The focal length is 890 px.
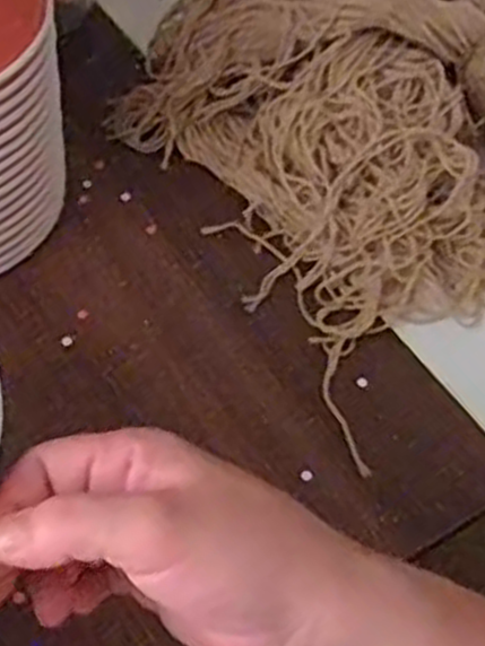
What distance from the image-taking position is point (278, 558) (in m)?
0.264

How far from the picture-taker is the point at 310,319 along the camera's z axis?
0.495 metres

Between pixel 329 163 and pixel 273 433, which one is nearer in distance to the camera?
pixel 273 433

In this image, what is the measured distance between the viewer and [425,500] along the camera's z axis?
44.4 centimetres

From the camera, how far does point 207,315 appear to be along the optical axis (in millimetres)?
490

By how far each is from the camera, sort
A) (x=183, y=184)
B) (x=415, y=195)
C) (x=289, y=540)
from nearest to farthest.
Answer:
(x=289, y=540) → (x=415, y=195) → (x=183, y=184)

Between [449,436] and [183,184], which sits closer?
[449,436]

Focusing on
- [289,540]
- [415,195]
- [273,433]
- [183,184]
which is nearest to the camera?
[289,540]

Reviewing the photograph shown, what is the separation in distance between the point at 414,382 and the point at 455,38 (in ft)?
0.668

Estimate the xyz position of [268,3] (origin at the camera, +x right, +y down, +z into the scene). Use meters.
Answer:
(0.014, -0.186, 0.542)

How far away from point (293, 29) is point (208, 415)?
23.6 centimetres

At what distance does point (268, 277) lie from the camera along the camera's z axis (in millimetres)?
507

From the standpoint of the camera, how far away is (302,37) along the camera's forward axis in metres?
0.536

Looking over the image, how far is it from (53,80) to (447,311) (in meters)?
0.247

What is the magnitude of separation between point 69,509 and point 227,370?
0.215 m

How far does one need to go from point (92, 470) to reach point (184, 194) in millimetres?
284

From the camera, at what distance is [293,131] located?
0.512m

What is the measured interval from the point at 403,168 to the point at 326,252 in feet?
0.202

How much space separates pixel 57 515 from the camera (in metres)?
0.263

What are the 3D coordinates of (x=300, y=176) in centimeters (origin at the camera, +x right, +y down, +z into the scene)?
(3.2, -8.1, 51.2)

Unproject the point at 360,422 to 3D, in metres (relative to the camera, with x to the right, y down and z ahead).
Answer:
(0.060, 0.052, 0.461)

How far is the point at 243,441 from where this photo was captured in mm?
451

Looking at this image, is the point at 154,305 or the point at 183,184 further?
the point at 183,184
